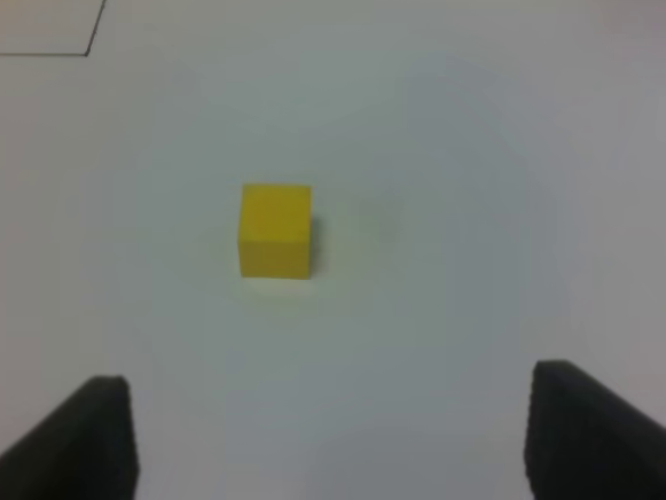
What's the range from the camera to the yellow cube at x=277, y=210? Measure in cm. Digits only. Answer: 39.1
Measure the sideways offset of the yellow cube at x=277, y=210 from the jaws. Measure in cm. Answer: left: 0.8
